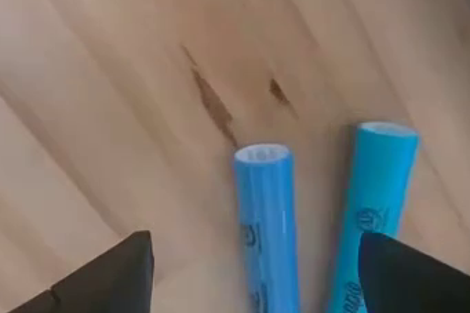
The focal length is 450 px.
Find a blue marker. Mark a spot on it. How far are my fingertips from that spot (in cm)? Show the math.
Where the fingertips would meet: at (259, 251), depth ≈ 10.9 cm
Blue marker: at (265, 160), depth ≈ 13.1 cm
Forward = object depth − fingertip depth = 13.1 − 10.9 = 2.2 cm
Right of the fingertips ≈ 0.4 cm
Down from the fingertips ≈ -2.3 cm
Straight-line distance = √(forward² + right² + down²) = √(2.2² + 0.4² + (-2.3)²) = 3.2 cm
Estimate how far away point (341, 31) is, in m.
0.13
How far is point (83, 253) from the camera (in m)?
0.15
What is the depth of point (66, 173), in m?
0.14
